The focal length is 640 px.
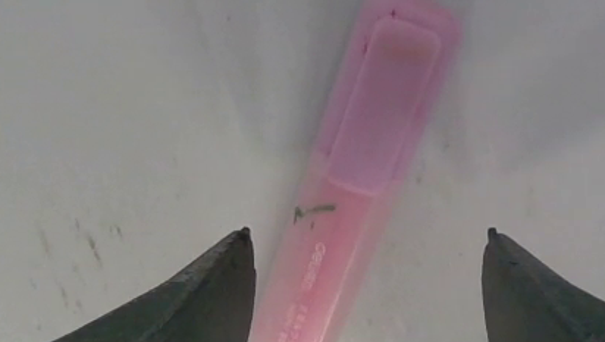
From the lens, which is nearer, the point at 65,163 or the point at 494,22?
the point at 494,22

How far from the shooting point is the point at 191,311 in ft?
0.325

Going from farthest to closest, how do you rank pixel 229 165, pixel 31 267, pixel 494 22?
1. pixel 31 267
2. pixel 229 165
3. pixel 494 22

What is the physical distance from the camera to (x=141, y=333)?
0.089 metres

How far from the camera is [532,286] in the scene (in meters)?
0.103

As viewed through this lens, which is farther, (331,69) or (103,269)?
(103,269)

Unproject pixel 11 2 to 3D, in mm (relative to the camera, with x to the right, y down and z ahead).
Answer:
(-71, -41, 163)

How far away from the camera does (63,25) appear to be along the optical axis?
0.163 meters

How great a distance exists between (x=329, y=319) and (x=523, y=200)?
63 millimetres

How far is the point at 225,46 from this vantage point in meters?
0.158

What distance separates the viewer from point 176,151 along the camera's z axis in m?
0.171

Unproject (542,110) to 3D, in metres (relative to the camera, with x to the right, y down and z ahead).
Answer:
(0.060, -0.015, 0.152)

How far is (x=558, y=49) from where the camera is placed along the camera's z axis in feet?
0.477

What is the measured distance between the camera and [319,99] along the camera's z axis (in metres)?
0.160

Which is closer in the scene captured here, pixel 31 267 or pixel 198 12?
pixel 198 12

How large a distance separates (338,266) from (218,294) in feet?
0.178

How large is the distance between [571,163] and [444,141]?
0.033m

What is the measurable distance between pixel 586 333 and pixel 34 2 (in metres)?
0.145

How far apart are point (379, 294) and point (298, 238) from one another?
0.031 m

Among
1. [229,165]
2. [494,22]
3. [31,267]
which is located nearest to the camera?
[494,22]

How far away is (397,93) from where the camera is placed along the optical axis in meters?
0.147

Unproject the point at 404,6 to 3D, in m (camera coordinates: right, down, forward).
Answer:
(0.024, -0.038, 0.146)

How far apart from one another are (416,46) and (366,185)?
3.5 centimetres
